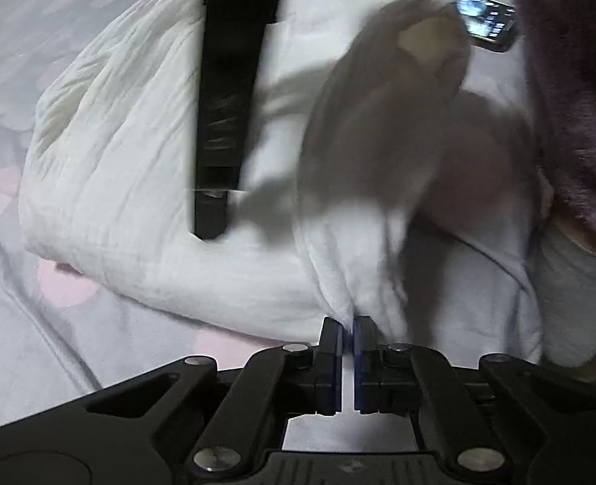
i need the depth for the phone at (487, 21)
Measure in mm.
319 mm
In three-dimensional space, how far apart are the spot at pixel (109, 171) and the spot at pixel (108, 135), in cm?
2.3 cm
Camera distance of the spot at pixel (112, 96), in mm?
242 mm
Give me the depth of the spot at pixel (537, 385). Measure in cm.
7.9 cm
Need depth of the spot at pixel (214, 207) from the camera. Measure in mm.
169 mm
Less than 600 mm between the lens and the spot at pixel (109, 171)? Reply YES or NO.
YES
